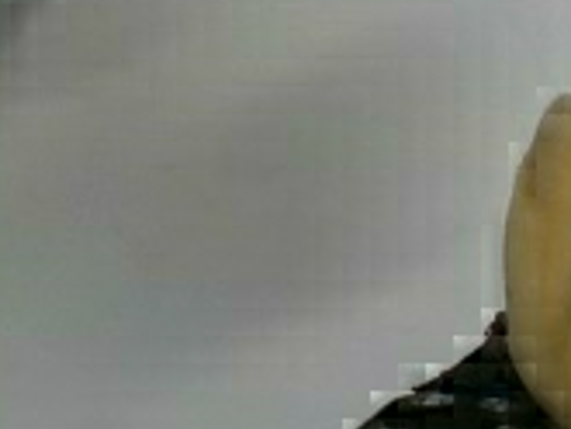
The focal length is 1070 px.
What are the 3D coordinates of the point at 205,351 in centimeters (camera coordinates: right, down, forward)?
(-2.2, 3.8, 30.7)

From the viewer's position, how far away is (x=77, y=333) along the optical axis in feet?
1.031

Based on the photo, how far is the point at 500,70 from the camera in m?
0.294

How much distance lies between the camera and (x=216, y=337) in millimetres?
307

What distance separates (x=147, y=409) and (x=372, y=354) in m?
0.065

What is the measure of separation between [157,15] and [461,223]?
0.347ft

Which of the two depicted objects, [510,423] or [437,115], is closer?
[510,423]

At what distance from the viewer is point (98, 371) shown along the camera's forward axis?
12.30 inches

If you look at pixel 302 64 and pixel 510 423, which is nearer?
pixel 510 423

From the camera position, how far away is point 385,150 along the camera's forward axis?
300 mm

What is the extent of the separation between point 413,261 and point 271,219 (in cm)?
4.2

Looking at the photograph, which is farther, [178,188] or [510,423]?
[178,188]

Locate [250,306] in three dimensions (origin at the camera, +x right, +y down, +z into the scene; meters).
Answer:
(-0.010, 0.026, 0.306)

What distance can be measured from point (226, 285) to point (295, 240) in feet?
0.076

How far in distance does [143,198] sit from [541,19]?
0.124m

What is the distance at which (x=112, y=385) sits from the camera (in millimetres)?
311

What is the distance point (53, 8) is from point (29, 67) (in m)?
0.018

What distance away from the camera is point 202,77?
310mm

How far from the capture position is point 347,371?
11.78 inches

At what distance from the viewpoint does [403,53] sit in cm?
29.9

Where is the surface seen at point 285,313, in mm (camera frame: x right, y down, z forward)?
(0, 28, 304)
